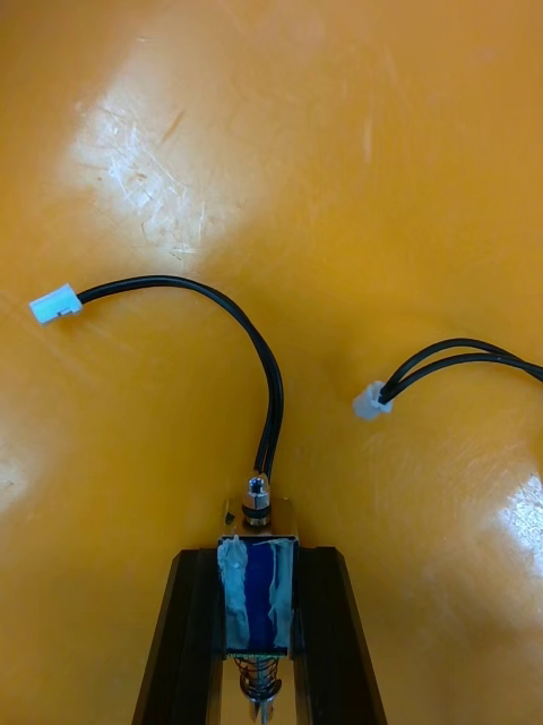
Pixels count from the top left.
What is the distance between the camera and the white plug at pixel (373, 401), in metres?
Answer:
0.091 metres
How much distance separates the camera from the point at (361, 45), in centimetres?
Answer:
9.0 centimetres
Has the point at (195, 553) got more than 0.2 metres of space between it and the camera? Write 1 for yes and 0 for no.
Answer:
0
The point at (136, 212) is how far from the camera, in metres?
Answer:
0.092 metres
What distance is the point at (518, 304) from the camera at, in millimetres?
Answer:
99 millimetres
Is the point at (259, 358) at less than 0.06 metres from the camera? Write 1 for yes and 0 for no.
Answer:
0
